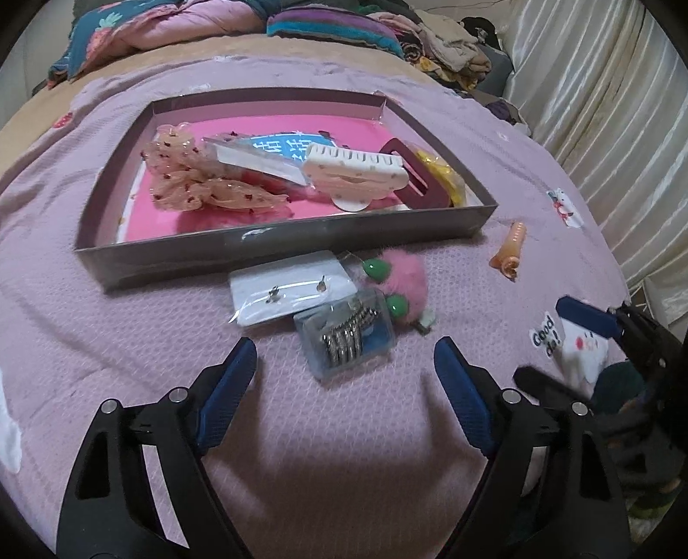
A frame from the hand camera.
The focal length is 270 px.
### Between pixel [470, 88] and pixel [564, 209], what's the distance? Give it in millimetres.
approximately 1600 millimeters

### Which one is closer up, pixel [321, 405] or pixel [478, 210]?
pixel [321, 405]

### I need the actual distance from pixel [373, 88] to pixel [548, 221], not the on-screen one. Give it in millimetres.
approximately 371 millimeters

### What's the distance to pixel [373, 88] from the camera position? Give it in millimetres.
approximately 396 millimeters

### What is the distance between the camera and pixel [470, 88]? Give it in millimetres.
approximately 1322 millimeters

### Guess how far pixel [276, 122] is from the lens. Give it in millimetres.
approximately 257 millimeters

